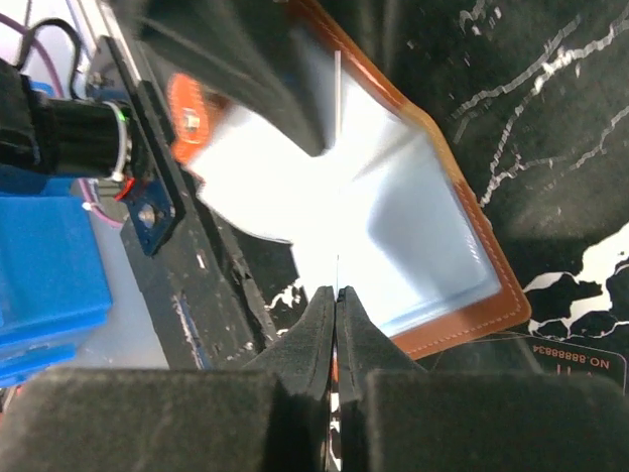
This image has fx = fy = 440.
I need to know which is nearer the camera, the point at (250, 120) or the point at (295, 77).
Options: the point at (250, 120) | the point at (295, 77)
=> the point at (295, 77)
For this image, determine the depth of the point at (524, 262).
Options: 156 mm | 333 mm | 712 mm
=> 156 mm
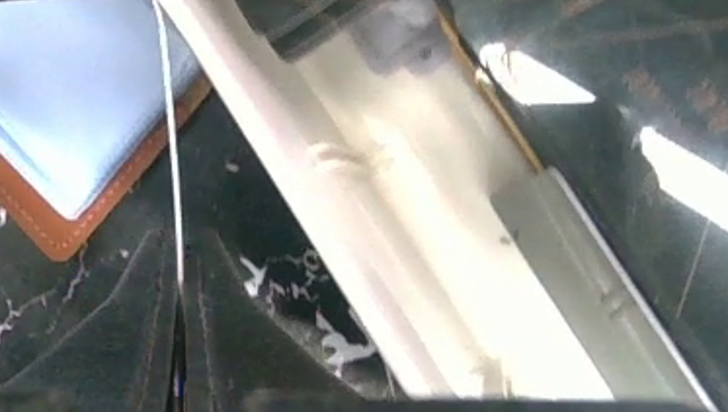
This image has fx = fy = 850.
I need to know which is nearer the camera, the point at (141, 338) or the point at (457, 264).
Options: the point at (457, 264) | the point at (141, 338)
=> the point at (141, 338)
For this image, determine the depth of the point at (699, 284).
Options: 208 mm | 98 mm | 143 mm
=> 143 mm
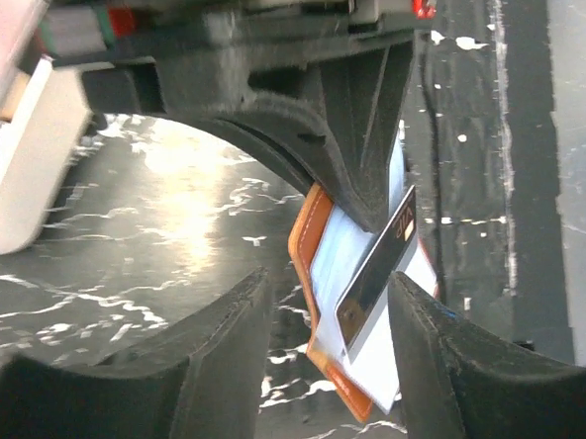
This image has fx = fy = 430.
I need to know which is nearer the camera, the point at (444, 387) or the point at (258, 258).
Options: the point at (444, 387) | the point at (258, 258)
=> the point at (444, 387)
For this image, determine the depth of the point at (507, 122).
Options: 381 mm | 754 mm
=> 381 mm
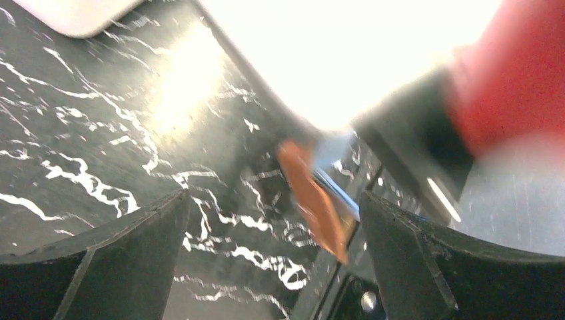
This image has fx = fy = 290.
I need to know which is nearer the camera, the point at (67, 263) or the point at (94, 75).
Options: the point at (94, 75) | the point at (67, 263)
=> the point at (67, 263)
For this image, determine the depth of the point at (54, 241).
Options: 262 mm | 738 mm | 440 mm
=> 262 mm
